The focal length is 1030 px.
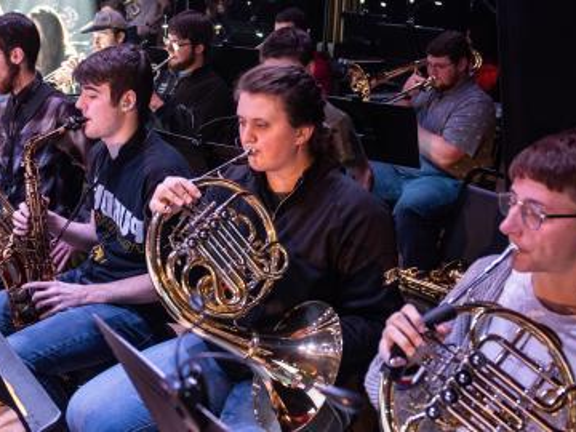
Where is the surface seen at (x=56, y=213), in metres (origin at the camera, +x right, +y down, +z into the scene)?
(-0.91, -0.01, 4.05)

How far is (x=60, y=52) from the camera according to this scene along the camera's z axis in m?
8.99

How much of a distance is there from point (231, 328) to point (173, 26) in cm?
358

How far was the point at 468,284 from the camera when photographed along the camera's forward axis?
2.40 meters

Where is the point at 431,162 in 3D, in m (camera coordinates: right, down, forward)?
(0.74, -0.28, 5.35)

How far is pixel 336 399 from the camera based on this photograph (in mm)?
1577

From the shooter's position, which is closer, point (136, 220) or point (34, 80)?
point (136, 220)

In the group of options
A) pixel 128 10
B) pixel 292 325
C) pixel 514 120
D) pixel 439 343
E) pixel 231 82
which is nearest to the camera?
pixel 439 343

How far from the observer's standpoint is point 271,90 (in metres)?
2.89

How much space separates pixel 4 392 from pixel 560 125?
5.87ft

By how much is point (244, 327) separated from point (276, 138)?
0.55m

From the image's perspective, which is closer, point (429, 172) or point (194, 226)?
point (194, 226)

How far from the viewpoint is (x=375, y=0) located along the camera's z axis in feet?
28.4

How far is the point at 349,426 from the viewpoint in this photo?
2.58 metres

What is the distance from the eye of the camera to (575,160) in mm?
2172

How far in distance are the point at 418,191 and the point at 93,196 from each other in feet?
6.74

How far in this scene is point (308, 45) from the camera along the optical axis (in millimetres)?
5519

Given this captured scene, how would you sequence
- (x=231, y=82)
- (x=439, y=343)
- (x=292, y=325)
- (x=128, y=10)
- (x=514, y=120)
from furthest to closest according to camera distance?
(x=128, y=10) → (x=231, y=82) → (x=514, y=120) → (x=292, y=325) → (x=439, y=343)

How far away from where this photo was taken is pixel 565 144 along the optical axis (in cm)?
220

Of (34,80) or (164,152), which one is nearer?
(164,152)

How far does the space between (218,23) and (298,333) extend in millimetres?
7159

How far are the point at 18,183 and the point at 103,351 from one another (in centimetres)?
118

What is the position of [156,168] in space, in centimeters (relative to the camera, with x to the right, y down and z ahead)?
(-44, -16, 346)
